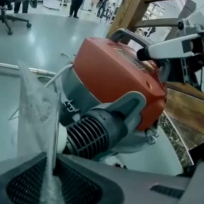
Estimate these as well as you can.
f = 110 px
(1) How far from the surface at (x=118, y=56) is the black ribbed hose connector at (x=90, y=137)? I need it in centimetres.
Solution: 13.1 centimetres
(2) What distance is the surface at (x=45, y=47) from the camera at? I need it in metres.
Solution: 0.895 metres
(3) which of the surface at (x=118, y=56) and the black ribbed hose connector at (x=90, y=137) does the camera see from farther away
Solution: The surface at (x=118, y=56)
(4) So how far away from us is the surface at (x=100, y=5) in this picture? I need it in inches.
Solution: 149.5 inches
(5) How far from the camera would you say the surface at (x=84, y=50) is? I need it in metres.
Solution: 0.186 metres
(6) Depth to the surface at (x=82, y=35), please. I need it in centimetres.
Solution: 156.0 centimetres
